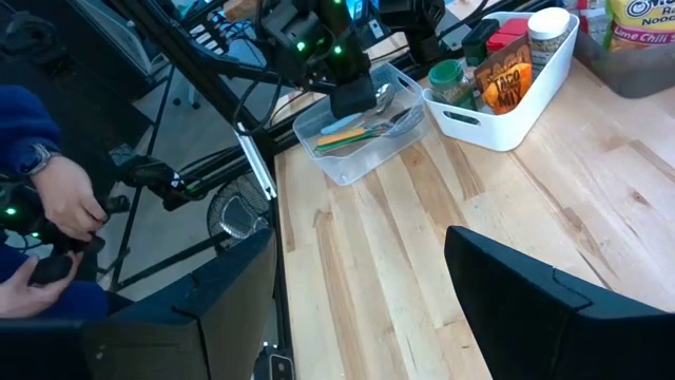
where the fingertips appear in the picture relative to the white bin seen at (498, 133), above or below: below
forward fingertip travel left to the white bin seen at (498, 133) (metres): 0.352
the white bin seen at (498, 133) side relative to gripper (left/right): right
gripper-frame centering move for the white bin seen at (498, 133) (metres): right: 0.203, down: 0.036
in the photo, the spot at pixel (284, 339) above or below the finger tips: below
